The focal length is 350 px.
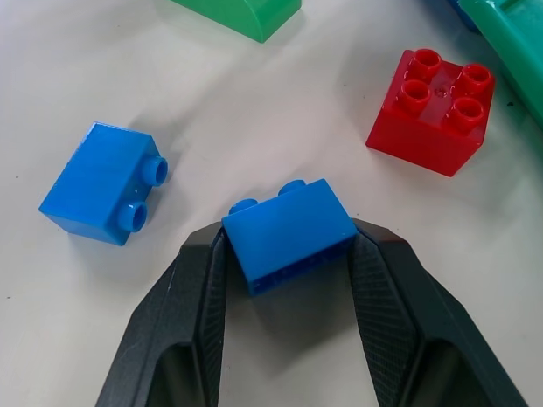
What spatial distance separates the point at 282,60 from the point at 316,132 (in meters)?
0.04

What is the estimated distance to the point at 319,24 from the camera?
15.4 centimetres

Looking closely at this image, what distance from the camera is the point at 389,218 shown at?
0.11 m

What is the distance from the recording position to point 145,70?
14.0 centimetres

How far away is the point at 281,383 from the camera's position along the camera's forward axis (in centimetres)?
8.8

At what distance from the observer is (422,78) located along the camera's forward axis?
0.11 meters

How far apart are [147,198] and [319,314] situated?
64 mm

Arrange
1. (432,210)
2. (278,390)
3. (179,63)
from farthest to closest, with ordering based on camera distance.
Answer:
(179,63)
(432,210)
(278,390)

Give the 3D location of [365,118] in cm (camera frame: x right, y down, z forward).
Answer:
(3.5, -3.2, 12.9)

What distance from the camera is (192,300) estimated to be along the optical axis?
64 mm

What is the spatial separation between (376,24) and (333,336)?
0.444ft

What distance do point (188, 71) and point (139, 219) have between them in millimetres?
72

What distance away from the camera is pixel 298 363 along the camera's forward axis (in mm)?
90

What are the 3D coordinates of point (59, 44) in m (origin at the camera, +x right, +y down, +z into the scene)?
(-0.091, -0.068, 0.146)

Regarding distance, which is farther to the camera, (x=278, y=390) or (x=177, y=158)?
(x=177, y=158)

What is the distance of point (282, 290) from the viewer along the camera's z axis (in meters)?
0.10

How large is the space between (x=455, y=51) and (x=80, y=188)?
152 millimetres

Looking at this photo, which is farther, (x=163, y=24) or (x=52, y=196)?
(x=163, y=24)

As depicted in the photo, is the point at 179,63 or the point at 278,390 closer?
the point at 278,390

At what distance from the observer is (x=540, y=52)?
0.328 feet

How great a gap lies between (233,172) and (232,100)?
0.108 feet

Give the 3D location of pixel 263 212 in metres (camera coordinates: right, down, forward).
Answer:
(-0.002, 0.002, 0.090)

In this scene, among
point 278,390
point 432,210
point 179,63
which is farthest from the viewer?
point 179,63
